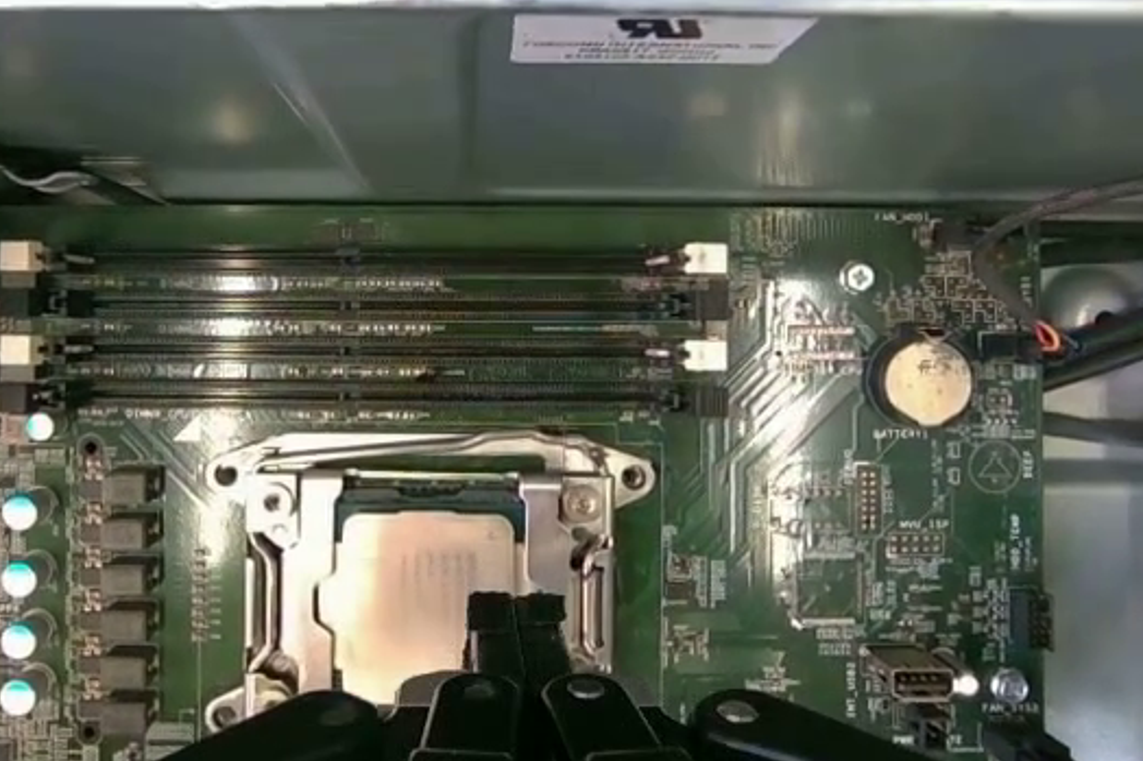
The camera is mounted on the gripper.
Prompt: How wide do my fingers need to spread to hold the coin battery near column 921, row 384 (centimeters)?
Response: 2.4 cm

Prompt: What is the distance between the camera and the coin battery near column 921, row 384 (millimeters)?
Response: 194 mm

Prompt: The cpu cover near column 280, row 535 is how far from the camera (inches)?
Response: 7.8 in

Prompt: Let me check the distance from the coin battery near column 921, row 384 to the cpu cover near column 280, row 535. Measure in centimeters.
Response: 15.0 cm

